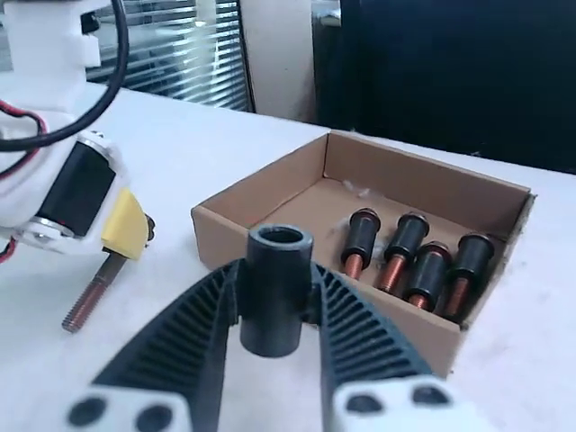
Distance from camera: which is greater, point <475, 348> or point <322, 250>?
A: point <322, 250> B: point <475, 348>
A
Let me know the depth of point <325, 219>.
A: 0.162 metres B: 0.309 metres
B
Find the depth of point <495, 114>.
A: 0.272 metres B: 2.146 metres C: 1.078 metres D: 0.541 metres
D
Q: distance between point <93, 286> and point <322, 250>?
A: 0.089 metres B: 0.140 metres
B
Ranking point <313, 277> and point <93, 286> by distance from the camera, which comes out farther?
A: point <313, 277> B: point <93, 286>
B
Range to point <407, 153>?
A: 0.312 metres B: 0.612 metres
A
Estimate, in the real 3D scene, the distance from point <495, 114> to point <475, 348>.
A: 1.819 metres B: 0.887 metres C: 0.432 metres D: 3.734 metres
C
